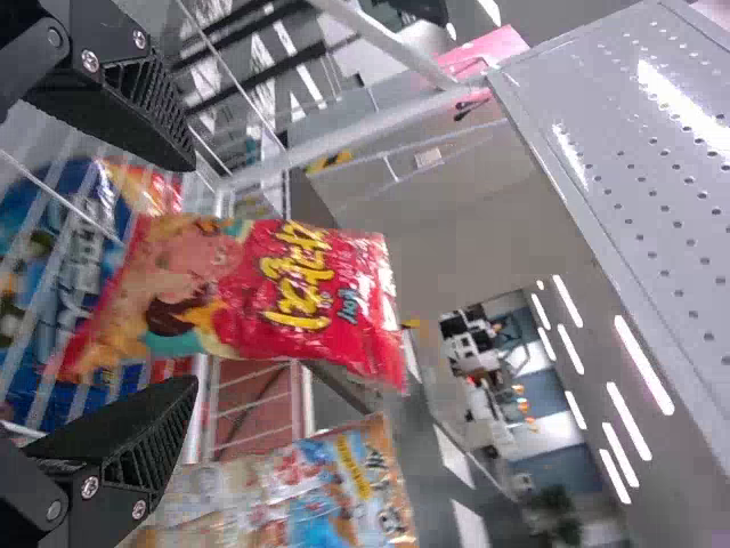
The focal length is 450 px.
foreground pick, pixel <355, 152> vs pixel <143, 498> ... pixel <143, 498>
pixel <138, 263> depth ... 322 millimetres
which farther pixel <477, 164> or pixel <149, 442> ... pixel <477, 164>
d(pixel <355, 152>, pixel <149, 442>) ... 2201 millimetres
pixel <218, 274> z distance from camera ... 308 millimetres
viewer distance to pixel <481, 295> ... 2345 millimetres
